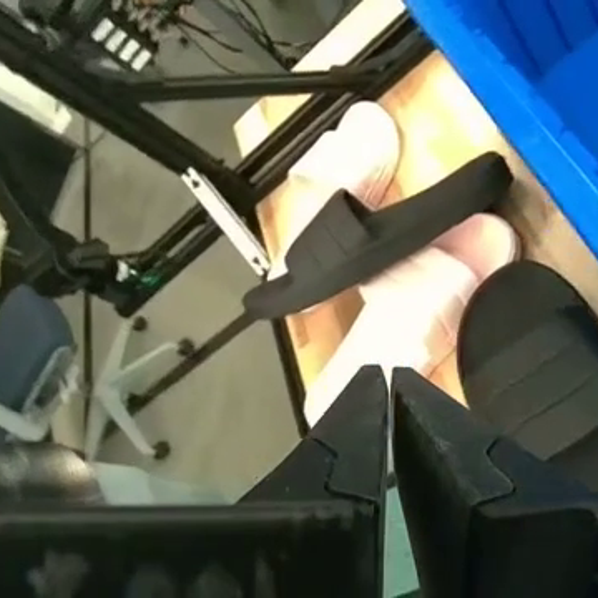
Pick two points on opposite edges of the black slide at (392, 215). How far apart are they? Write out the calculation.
Actual size ≈ 20.5 cm
Edge pixels: (288, 268), (503, 160)
Apparent size = sqrt((503 - 288)^2 + (268 - 160)^2) = 241 px
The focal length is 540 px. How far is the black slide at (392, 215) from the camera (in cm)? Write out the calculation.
Distance = focal length * actual size / apparent size = 540 * 20.5 / 241 = 45.9 cm
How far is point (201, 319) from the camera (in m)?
2.11
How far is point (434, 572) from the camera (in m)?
0.07
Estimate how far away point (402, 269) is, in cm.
47.0
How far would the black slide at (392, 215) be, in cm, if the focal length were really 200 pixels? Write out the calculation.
Distance = focal length * actual size / apparent size = 200 * 20.5 / 241 = 17.0 cm
